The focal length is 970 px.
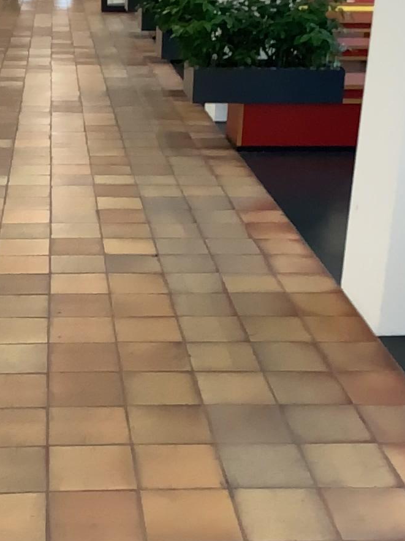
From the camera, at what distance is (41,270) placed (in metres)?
4.20

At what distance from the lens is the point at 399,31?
3.48 meters

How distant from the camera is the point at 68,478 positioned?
2.72m

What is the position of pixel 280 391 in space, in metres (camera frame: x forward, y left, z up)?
(3.31, -0.26, -0.41)

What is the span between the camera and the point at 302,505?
266 cm

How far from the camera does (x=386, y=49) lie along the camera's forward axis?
142 inches

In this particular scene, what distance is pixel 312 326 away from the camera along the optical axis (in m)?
3.85

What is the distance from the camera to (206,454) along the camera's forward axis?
2883 mm

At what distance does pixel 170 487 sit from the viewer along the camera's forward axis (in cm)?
271

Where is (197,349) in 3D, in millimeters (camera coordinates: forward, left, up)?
(3568, 19, -289)

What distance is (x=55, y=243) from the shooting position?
451 cm
